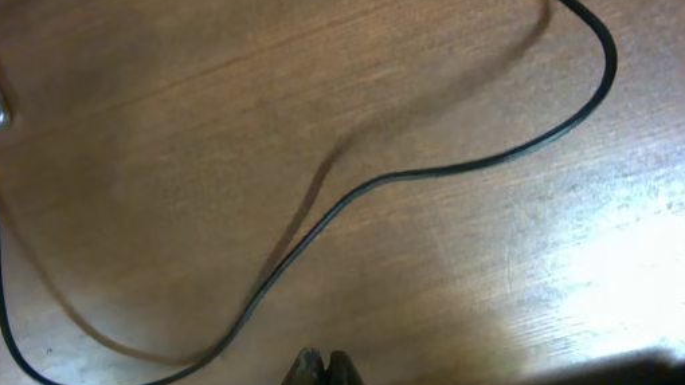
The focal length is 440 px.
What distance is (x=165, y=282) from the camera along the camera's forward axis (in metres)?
0.262

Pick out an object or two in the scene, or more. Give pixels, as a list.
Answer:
- cable (304, 239)

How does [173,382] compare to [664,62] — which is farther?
[173,382]

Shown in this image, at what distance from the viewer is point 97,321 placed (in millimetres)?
270

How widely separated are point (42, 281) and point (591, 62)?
1.125 ft

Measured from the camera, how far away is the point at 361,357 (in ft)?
0.865

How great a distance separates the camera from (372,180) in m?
0.243

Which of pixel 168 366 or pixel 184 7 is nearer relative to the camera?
pixel 184 7

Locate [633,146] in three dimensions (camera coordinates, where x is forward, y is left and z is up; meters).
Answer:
(0.233, -0.152, 0.024)

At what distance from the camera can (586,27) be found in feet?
0.735

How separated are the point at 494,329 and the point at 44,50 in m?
0.304

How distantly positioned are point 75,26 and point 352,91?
15.8cm

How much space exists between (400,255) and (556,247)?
8.6 cm

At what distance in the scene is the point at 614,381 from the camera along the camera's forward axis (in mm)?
257

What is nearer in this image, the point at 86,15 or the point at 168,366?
the point at 86,15

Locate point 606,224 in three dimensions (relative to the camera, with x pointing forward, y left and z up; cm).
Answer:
(24.1, -14.4, -1.8)

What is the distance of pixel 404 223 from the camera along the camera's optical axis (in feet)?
0.811

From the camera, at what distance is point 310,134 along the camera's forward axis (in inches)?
9.51
